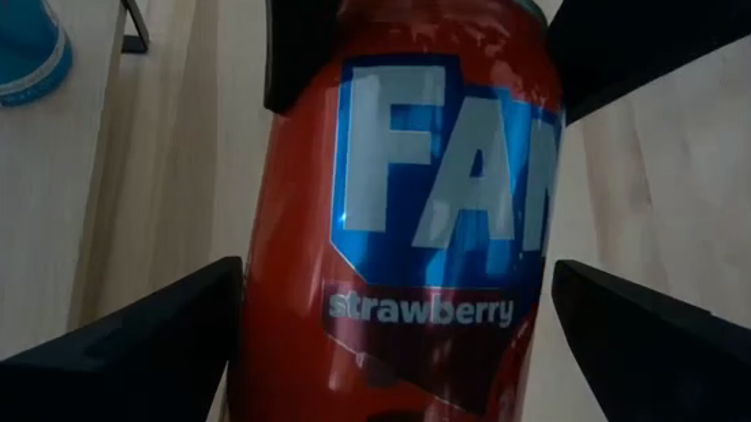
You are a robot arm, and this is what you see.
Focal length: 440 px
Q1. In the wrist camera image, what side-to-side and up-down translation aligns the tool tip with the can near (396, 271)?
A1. About 0.6 cm to the left and 2.1 cm up.

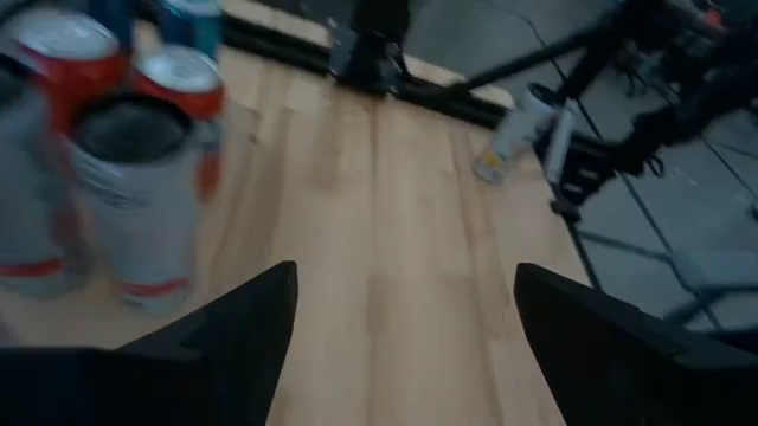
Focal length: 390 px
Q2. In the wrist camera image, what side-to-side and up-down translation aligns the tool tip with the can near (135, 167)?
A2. About 12.5 cm to the left and 1.6 cm up.

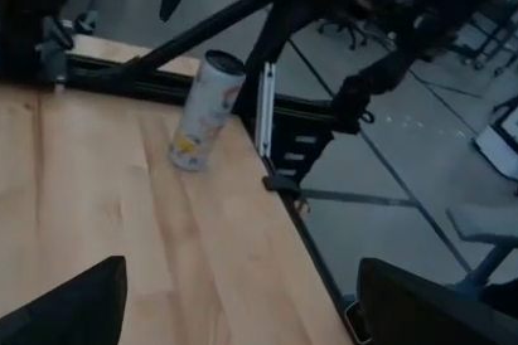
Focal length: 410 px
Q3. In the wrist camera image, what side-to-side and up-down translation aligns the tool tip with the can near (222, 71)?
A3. About 0.4 cm to the left and 4.5 cm up.

